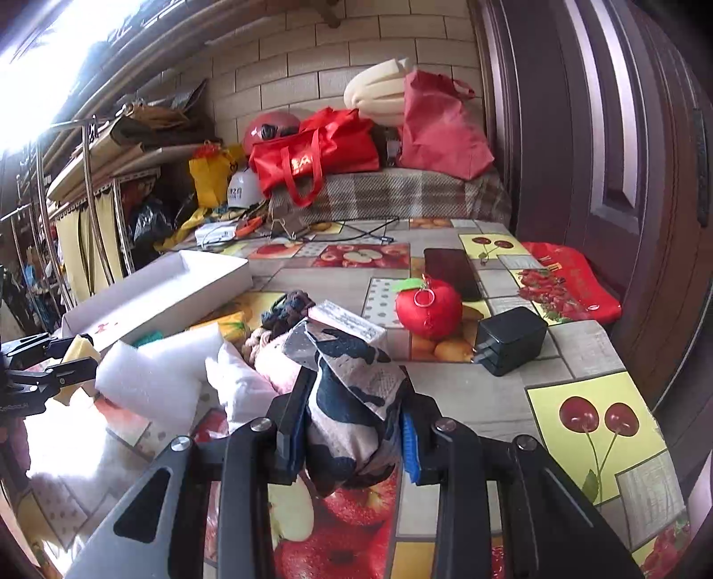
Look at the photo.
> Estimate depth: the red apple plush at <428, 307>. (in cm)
Seen from the camera, the red apple plush at <428, 307> lies at a depth of 24.3 centimeters.
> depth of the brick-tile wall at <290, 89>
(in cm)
In this image, the depth of the brick-tile wall at <290, 89> is roughly 88.6 centimeters.
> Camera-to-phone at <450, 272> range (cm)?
The phone at <450, 272> is at a depth of 37.8 centimeters.
